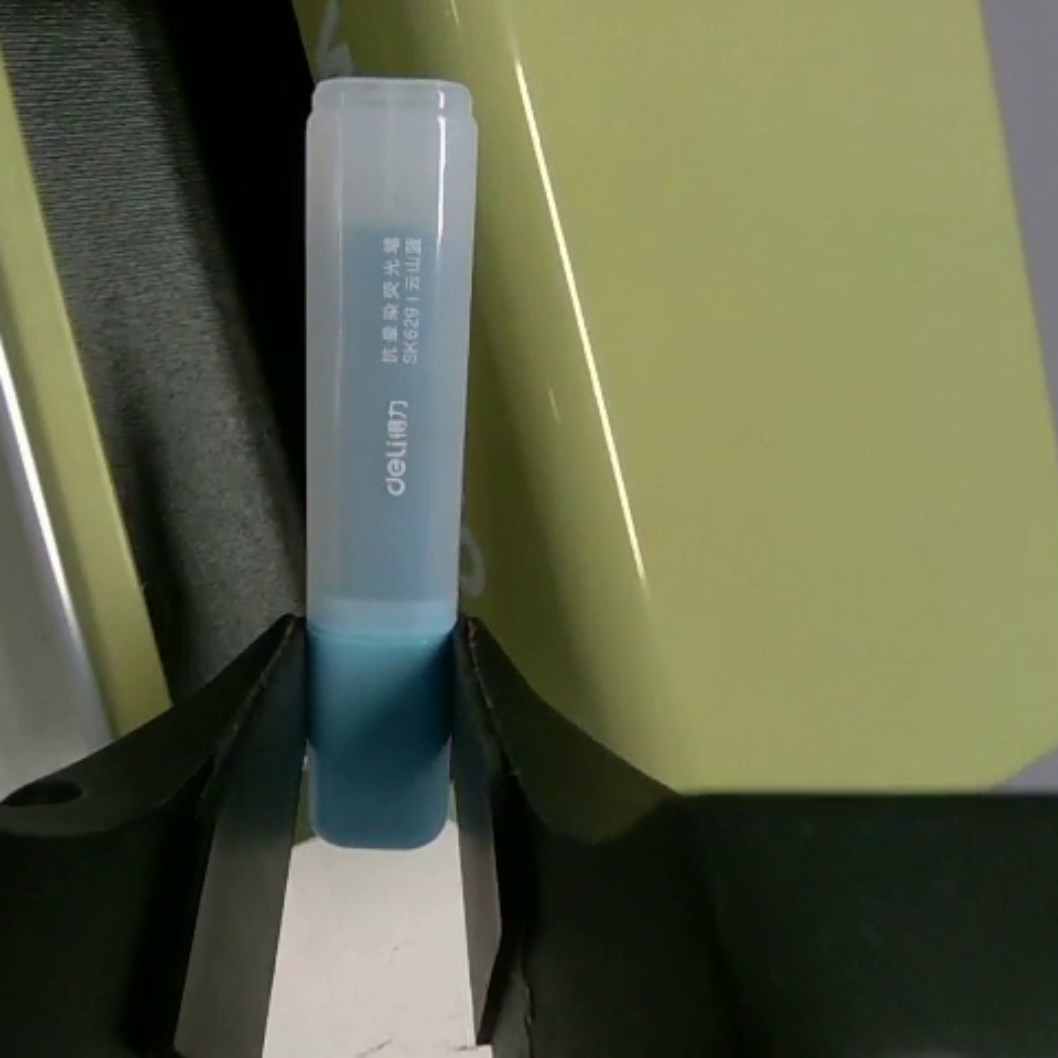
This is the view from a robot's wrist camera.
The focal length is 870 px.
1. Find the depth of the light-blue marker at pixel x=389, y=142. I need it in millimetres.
119 millimetres
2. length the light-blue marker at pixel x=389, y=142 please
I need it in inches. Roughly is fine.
5 inches
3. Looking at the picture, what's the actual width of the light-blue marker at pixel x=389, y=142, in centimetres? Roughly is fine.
2 centimetres
